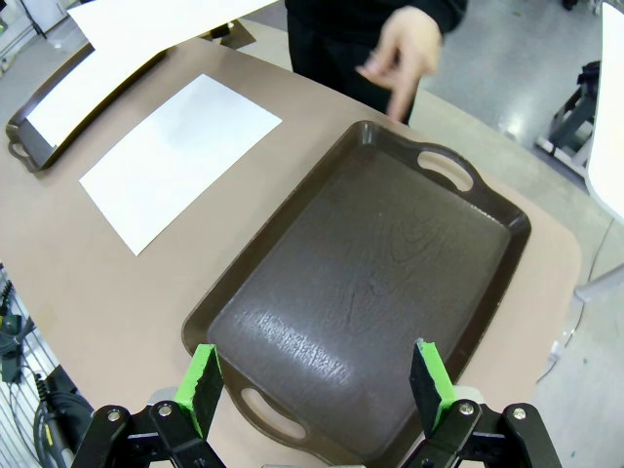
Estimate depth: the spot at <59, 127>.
50.5 cm

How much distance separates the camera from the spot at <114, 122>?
50.7 cm

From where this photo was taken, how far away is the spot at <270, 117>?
46.6 cm

